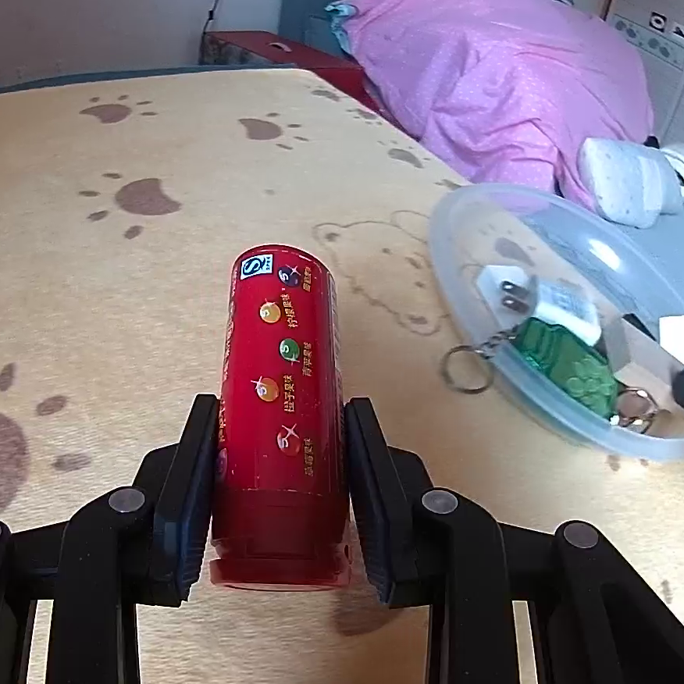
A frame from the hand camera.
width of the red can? Roughly 2.9 cm
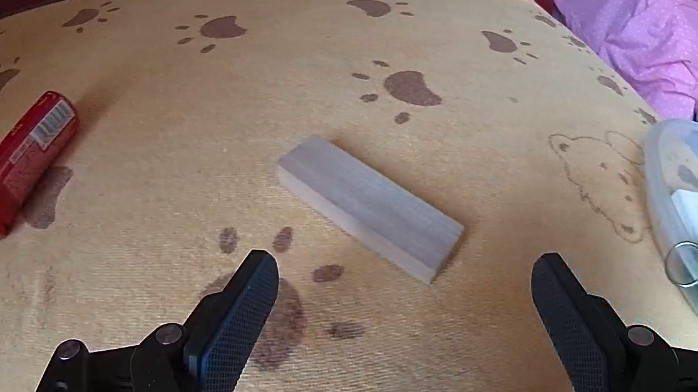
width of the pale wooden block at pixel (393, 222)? Roughly 3.2 cm
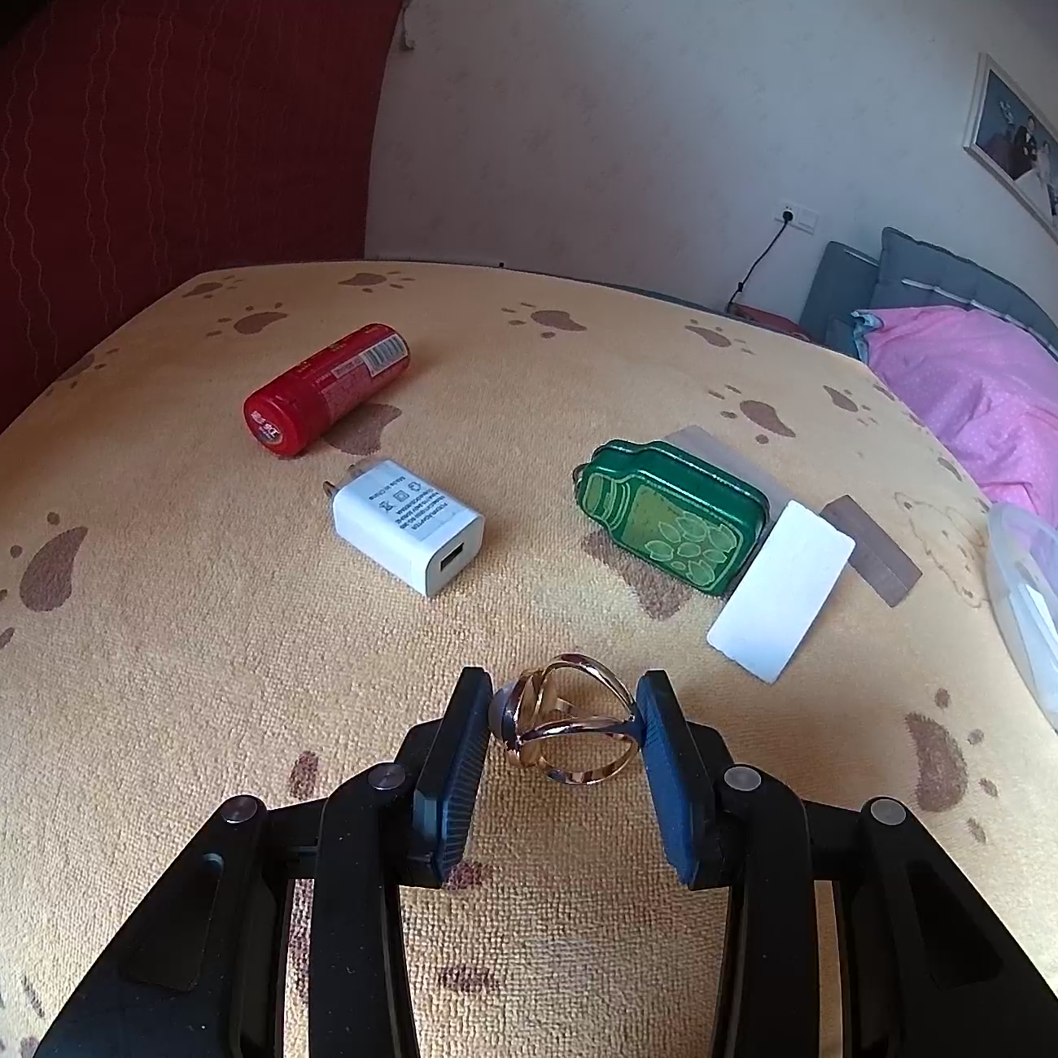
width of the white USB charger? Roughly 3.1 cm
